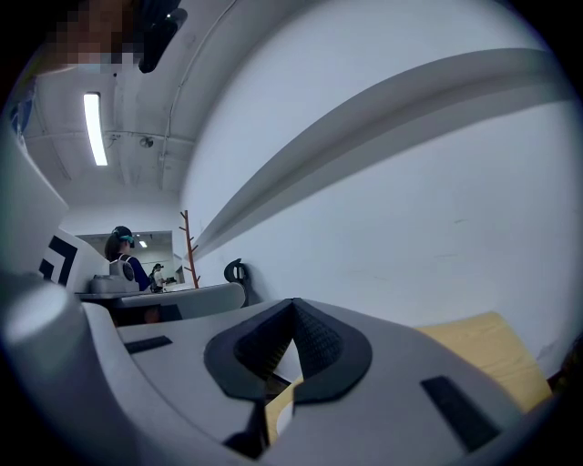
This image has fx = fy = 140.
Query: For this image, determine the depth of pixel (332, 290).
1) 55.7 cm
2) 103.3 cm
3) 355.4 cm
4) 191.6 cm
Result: 1) 55.7 cm
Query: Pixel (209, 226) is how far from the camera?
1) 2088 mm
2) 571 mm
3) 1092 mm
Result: 3) 1092 mm
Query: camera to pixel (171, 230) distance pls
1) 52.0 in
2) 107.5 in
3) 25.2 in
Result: 2) 107.5 in
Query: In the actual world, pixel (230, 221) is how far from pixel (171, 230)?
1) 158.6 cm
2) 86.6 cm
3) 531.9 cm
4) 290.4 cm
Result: 4) 290.4 cm
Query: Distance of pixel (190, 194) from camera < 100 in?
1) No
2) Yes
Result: 2) Yes
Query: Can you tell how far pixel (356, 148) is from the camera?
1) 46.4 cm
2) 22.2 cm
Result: 1) 46.4 cm
